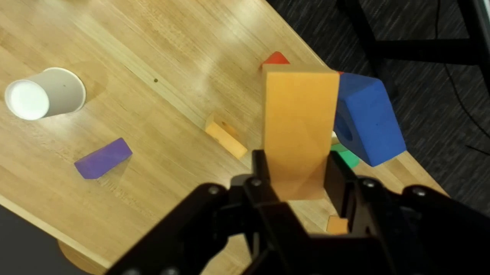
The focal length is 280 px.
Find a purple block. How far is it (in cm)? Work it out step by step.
Position in the image: (103, 158)
Opposite edges: (80, 173), (128, 146)
Span in the image = √((128 − 80)² + (173 − 146)²) = 55 px
Actual span ≈ 9.7 cm
Depth = focal length × actual span ÷ span in the image = 280 × 9.7 ÷ 55 = 49.4 cm
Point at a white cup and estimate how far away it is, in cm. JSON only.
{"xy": [46, 93], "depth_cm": 39.6}
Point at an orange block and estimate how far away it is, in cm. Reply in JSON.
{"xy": [300, 130], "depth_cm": 15.9}
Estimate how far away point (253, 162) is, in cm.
15.1
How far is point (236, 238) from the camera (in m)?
0.60
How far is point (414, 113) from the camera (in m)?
1.57
